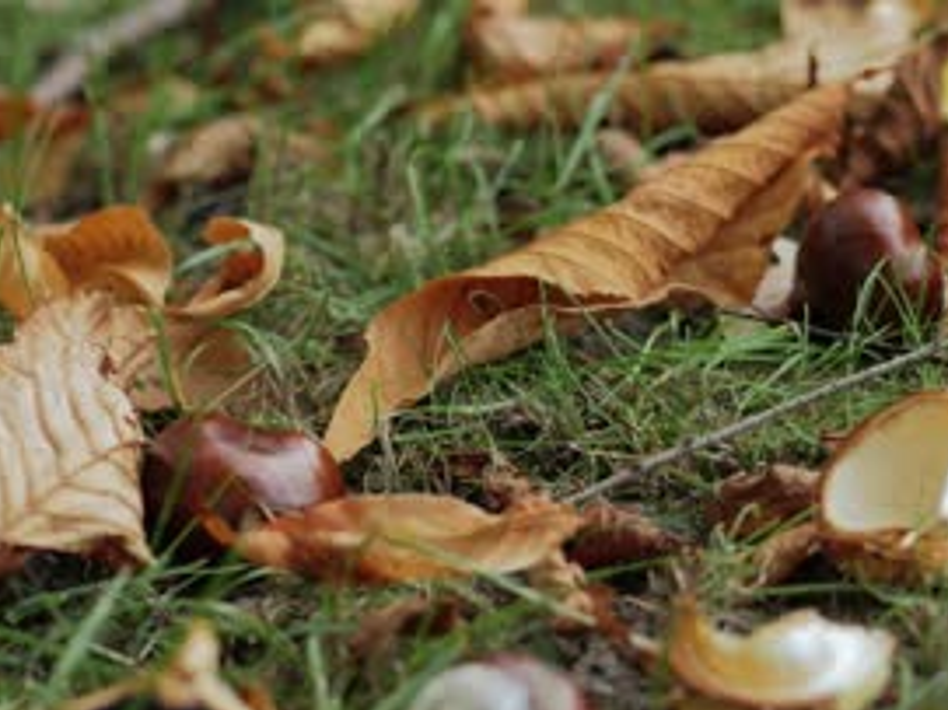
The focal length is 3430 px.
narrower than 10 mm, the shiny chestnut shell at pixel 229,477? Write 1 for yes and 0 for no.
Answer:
0
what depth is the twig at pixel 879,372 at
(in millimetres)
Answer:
616 mm.
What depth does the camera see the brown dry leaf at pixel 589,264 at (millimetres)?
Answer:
648 mm.
